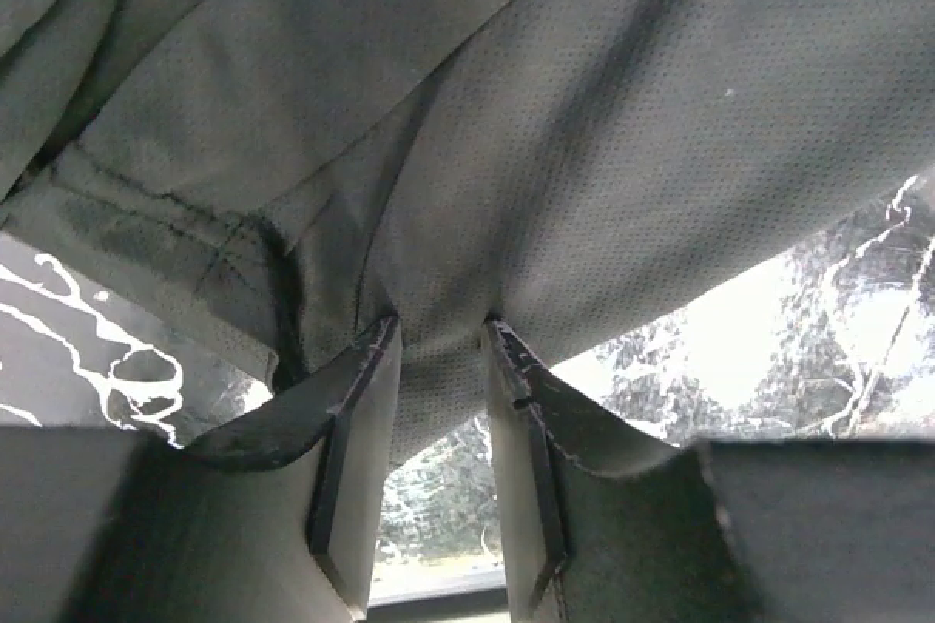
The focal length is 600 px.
Compute the distance between the fingertips and the black cloth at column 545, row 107. I need it in inches. Reply in plain English. Answer: The separation between the fingertips and the black cloth measures 2.5 in.
